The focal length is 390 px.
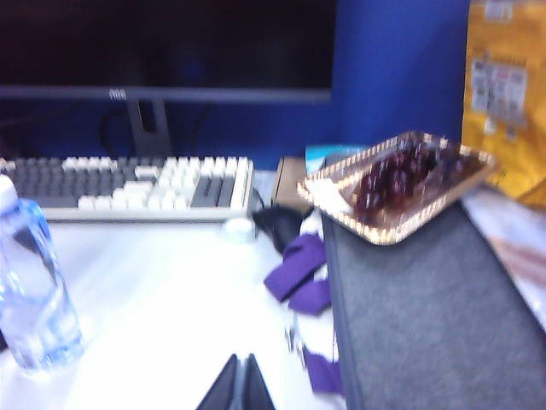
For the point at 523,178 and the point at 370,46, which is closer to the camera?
the point at 523,178

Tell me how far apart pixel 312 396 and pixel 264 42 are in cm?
42.8

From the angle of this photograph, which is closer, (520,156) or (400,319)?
(400,319)

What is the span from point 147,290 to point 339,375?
252 mm

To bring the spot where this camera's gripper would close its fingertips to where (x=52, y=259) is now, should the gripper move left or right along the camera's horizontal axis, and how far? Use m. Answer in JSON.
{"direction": "left", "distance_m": 0.181}

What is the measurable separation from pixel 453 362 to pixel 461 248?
0.448 feet

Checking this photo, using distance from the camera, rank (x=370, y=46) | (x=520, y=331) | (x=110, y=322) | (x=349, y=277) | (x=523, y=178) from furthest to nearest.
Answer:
(x=370, y=46) > (x=523, y=178) > (x=110, y=322) > (x=349, y=277) > (x=520, y=331)

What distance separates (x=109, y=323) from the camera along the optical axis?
0.40 metres

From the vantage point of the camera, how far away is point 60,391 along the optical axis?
33.5 centimetres

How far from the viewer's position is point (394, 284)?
34.3 cm

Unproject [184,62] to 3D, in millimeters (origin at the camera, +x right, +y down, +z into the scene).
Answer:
(-129, -195, 539)

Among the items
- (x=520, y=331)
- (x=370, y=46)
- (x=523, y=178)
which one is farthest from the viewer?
(x=370, y=46)

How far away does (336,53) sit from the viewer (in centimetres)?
64.8

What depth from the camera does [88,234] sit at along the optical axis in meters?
0.56

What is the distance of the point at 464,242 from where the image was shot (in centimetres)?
38.5

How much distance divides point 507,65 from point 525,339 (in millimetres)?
380

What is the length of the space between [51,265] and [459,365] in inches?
12.82

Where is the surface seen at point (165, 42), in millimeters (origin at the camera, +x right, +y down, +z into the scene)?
(-153, -219, 528)

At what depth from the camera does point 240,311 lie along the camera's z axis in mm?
415

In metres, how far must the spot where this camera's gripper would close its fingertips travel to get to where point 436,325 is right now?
0.25

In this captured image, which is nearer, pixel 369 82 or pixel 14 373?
pixel 14 373

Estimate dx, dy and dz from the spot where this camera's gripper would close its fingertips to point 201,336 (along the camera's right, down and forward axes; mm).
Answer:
(-67, 94, 290)

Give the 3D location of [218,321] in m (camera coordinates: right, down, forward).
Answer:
(-0.061, 0.122, 0.403)

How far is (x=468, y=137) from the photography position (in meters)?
0.63

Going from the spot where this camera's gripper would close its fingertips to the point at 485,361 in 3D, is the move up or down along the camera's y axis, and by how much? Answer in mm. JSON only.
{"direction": "down", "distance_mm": 73}

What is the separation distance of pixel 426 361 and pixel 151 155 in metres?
0.59

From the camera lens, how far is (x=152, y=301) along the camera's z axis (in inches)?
16.99
